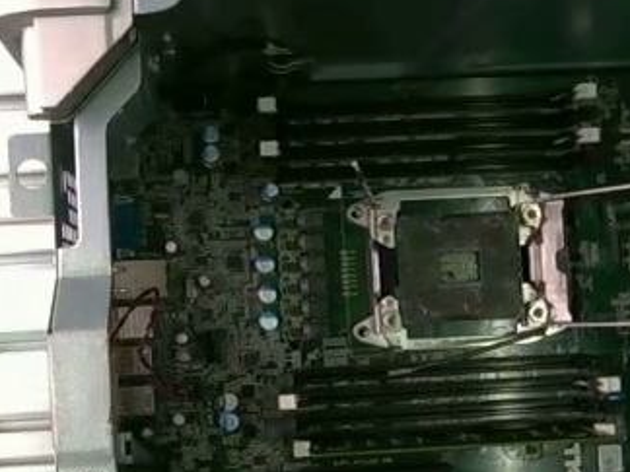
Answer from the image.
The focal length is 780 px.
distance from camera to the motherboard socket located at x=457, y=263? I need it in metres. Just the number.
0.38
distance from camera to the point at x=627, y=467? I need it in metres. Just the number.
0.38
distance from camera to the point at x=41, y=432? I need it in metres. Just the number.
0.36
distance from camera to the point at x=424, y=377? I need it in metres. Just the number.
0.37
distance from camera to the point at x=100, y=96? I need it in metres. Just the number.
0.23
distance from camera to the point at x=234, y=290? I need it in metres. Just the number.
0.36
